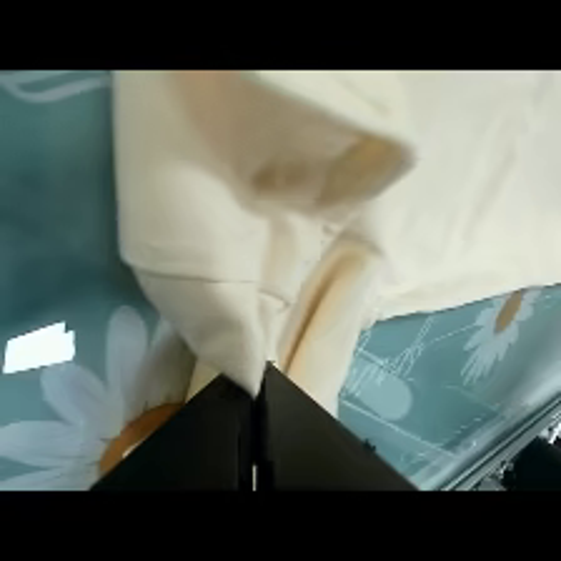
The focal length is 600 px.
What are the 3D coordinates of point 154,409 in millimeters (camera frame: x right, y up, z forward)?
(-35, -39, 194)

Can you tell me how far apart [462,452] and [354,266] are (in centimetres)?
35.2

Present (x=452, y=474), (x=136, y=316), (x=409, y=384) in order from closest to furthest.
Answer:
(x=136, y=316) < (x=409, y=384) < (x=452, y=474)

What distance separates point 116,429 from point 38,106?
0.10 m

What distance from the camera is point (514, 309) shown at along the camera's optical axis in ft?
1.44

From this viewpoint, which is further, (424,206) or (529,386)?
(529,386)

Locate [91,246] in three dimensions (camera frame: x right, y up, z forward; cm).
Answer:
(-4.2, 1.1, 14.9)

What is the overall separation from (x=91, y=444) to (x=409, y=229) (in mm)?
161

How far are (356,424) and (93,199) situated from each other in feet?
0.73

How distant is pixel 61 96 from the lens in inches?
4.98

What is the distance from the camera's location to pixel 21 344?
0.483ft

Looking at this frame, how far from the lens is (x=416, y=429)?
15.69 inches

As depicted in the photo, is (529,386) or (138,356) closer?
(138,356)

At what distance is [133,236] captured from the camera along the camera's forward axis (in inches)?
5.99

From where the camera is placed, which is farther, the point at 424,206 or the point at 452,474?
the point at 452,474

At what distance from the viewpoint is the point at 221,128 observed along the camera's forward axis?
161 millimetres

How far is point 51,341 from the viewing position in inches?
6.03

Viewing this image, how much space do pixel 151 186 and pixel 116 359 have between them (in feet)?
0.17

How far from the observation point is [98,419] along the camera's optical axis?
17.9 centimetres

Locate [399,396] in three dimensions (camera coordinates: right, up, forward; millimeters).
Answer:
(80, -62, 349)

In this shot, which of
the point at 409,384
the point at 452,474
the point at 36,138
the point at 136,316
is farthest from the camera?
the point at 452,474

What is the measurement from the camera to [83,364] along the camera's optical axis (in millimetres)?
165

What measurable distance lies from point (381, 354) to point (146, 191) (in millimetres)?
187
